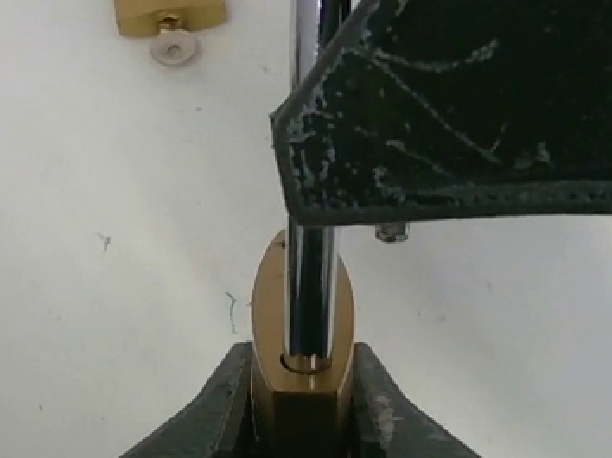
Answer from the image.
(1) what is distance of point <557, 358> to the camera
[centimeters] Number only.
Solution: 26.6
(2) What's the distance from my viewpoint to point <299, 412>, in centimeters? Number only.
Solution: 9.4
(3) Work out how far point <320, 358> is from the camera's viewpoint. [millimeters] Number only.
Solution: 96
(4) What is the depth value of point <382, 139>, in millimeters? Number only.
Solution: 67
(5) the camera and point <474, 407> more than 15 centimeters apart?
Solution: yep
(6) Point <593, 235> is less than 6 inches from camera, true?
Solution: nope
